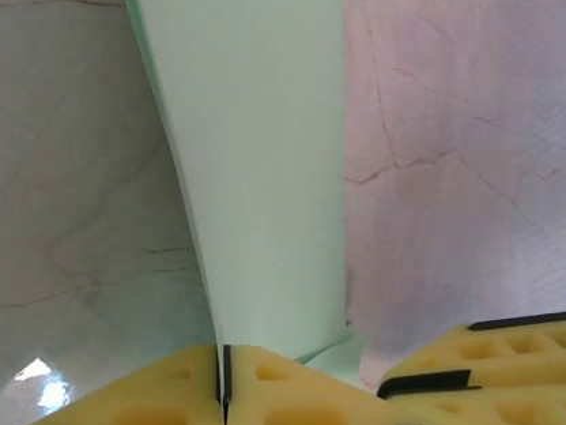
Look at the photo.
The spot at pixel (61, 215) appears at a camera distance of 9.2 cm.
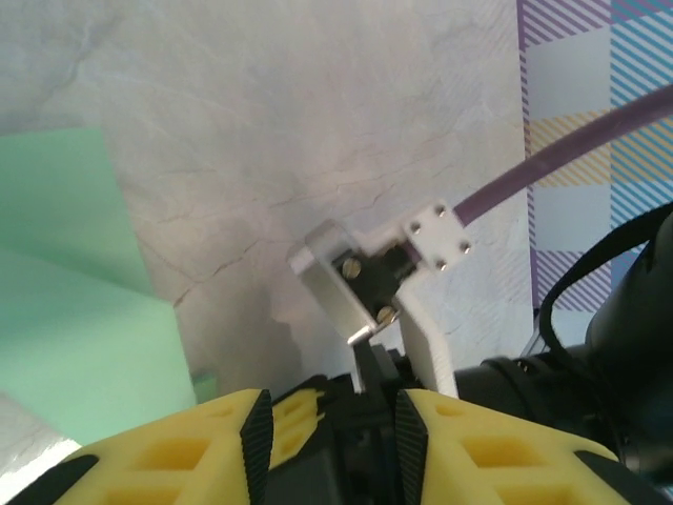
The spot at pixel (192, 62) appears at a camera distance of 15.7 cm.
